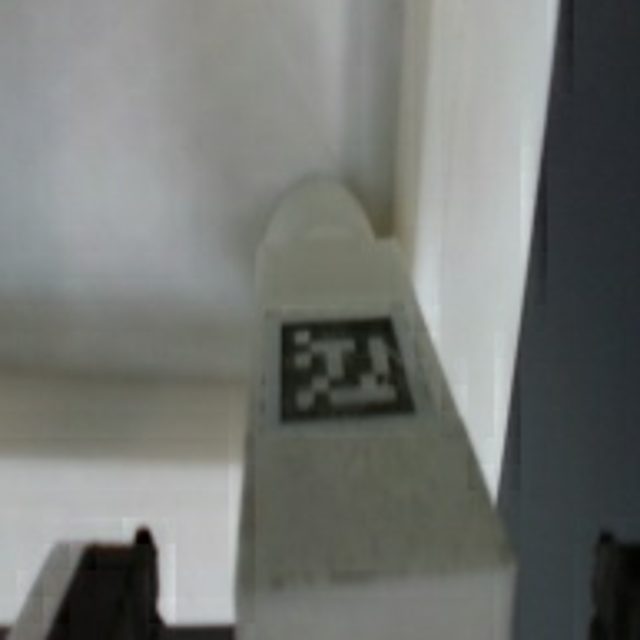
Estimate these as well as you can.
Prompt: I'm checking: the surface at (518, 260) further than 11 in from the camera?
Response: no

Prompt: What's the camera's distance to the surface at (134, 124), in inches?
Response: Roughly 5.3 in.

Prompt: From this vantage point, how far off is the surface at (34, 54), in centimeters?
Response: 12.9 cm, roughly.

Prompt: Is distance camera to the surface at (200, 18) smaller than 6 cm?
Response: no

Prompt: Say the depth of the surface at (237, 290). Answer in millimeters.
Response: It's 146 mm away.

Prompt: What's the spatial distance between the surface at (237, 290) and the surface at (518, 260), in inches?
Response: Best guess: 2.9 in.

